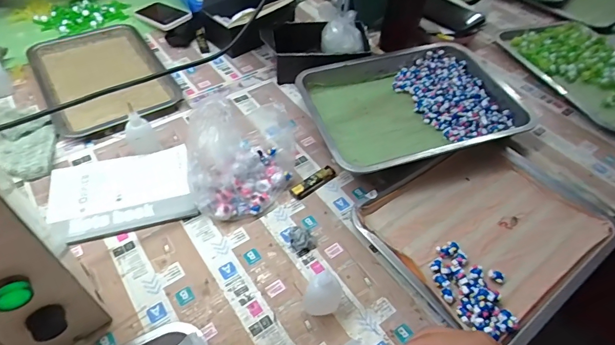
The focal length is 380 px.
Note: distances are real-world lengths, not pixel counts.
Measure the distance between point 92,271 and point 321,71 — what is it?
46.7 centimetres

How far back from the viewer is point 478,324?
43.9 centimetres

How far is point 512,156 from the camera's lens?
0.59 meters

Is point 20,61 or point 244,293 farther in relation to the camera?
point 20,61

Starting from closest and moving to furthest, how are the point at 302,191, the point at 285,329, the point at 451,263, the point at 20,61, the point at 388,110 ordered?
1. the point at 285,329
2. the point at 451,263
3. the point at 302,191
4. the point at 388,110
5. the point at 20,61

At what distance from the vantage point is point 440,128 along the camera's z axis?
0.62 m

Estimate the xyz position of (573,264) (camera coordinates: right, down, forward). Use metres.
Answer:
(0.353, 0.123, 0.510)

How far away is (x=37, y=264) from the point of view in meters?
0.33

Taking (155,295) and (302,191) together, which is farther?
(302,191)

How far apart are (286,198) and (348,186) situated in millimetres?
98

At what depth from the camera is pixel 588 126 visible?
59.1 cm

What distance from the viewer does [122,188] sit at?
563 millimetres

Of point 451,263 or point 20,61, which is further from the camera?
point 20,61

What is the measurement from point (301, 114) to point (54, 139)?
0.40m

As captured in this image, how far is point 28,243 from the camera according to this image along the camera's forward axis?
310 mm

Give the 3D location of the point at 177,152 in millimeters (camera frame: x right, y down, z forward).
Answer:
(-207, -32, 614)

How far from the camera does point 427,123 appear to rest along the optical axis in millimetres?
635

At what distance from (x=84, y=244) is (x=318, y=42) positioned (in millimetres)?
517

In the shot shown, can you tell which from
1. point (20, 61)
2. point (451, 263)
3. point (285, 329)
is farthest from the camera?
point (20, 61)

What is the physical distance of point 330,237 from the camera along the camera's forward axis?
543 mm

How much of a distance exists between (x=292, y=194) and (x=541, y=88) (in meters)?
0.45

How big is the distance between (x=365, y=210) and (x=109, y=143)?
0.42 metres

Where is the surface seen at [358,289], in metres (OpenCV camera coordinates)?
(0.064, 0.149, 0.489)
